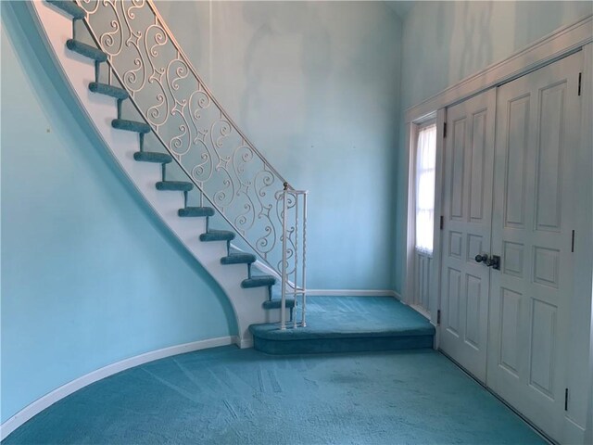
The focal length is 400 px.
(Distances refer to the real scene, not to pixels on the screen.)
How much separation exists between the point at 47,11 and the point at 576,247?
10.7ft

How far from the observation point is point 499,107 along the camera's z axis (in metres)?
2.84

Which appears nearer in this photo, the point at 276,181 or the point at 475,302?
the point at 475,302

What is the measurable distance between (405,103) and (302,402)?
341 centimetres

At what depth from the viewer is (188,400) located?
108 inches

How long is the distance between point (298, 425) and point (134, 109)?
3254mm

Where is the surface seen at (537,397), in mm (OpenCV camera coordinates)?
(1482, 1073, 2482)

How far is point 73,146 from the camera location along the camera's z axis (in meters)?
2.71

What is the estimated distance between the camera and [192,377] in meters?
3.08

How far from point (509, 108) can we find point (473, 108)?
0.44m

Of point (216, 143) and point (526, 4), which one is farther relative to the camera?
point (216, 143)

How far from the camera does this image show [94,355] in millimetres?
2943

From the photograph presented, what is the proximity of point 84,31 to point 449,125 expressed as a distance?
3439 mm

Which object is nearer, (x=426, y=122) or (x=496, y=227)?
(x=496, y=227)

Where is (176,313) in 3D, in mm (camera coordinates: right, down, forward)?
(-1038, 790, 3498)

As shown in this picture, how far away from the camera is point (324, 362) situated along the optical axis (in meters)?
3.41

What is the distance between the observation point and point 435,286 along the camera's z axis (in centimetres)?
374

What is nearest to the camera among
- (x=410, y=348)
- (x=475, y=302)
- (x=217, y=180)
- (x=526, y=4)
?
(x=526, y=4)

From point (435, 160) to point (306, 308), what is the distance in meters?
1.97

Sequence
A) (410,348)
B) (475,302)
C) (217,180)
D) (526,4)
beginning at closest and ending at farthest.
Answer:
(526,4) → (475,302) → (410,348) → (217,180)

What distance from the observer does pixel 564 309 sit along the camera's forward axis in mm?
2270

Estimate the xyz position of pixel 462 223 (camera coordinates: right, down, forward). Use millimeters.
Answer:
(1365, 11, 3316)

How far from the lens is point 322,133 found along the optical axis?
4723mm
